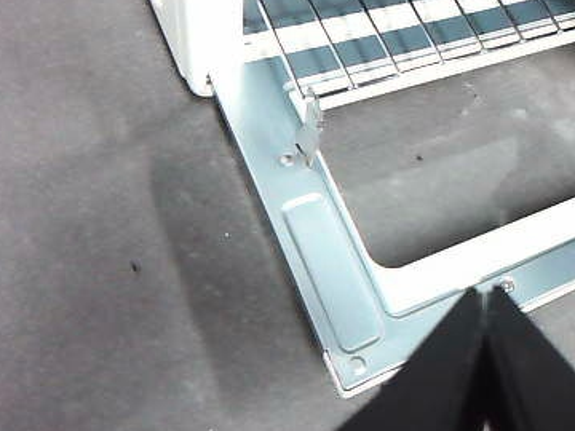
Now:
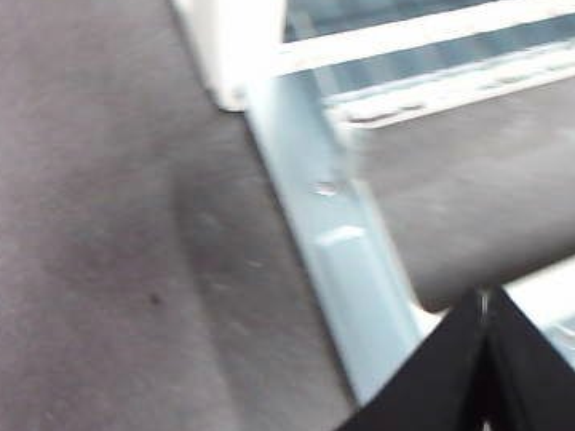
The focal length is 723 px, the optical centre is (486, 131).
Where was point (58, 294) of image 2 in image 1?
[47, 263]
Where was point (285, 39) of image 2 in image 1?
[247, 30]
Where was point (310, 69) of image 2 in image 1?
[273, 57]
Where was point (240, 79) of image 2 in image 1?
[207, 65]
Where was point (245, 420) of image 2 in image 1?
[219, 370]
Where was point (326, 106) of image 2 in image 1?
[289, 89]
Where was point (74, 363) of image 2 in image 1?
[63, 322]
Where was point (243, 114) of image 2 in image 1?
[214, 99]
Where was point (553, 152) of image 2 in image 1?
[503, 130]
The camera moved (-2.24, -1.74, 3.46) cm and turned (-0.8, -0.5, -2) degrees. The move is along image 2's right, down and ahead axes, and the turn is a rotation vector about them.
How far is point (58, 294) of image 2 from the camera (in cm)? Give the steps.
Same point in image 1: (47, 263)
Lens distortion: small
Corrected for the turn = (47, 263) rotated by (0.8, 0.5, 2) degrees = (52, 237)
Shift in y = 237 − 294 = -57 px
Pixels from centre = 237 − 131 = 106 px
Depth = (focal length × move down − pixels from centre × move ahead) ÷ shift = (723 × (-1.74) − 106 × 3.46) ÷ (-57) = (-1258.02 − 366.76) ÷ (-57) = -1624.78 ÷ (-57) = 28.5 cm
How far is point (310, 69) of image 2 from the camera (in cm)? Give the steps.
Same point in image 1: (273, 57)
Lens distortion: small
Corrected for the turn = (273, 57) rotated by (0.8, 0.5, 2) degrees = (282, 40)
Shift in y = 40 − 69 = -29 px
Pixels from centre = 40 − 131 = -91 px
Depth = (focal length × move down − pixels from centre × move ahead) ÷ shift = (723 × (-1.74) − (-91) × 3.46) ÷ (-29) = (-1258.02 − (-314.86)) ÷ (-29) = -943.16 ÷ (-29) = 32.5 cm
